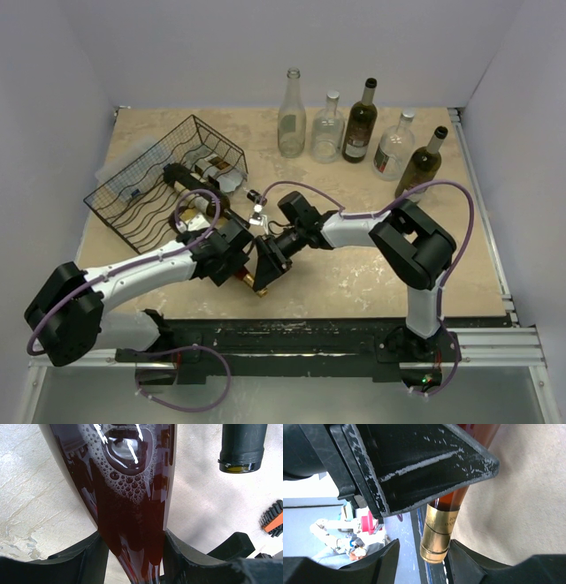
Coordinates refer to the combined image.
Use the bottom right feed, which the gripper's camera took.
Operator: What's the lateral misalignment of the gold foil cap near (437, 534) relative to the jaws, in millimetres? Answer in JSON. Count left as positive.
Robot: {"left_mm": -11}
